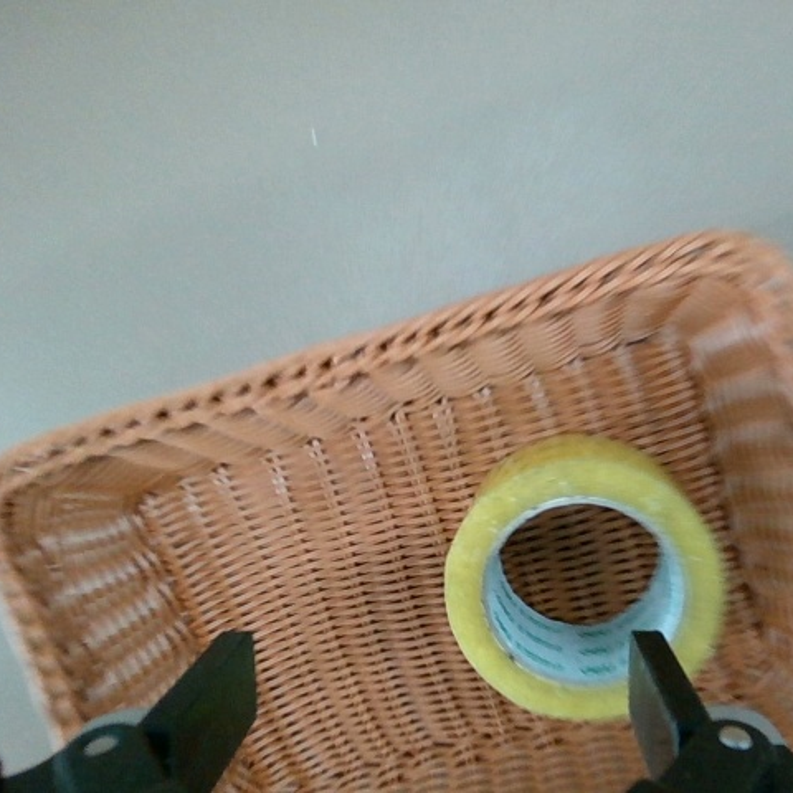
Operator: which way to nudge the arm for the yellowish tape roll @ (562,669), left or right
[A] right
[B] left
Robot: [A]
Operator: gripper to the brown wicker basket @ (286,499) move?? left right up down fwd back
[A] right by 3.4 inches / up by 0.1 inches / forward by 5.9 inches
[B] left by 3.4 inches / up by 0.1 inches / forward by 5.9 inches
Robot: [B]
Operator: What is the remaining forward travel for the fingers to reach the yellowish tape roll?
[A] 42.5 inches
[B] 19.4 inches
[C] 8.8 inches
[D] 4.0 inches
Robot: [D]
Operator: wrist view, fingers at the yellowish tape roll, up or down?
[A] up
[B] down
Robot: [B]
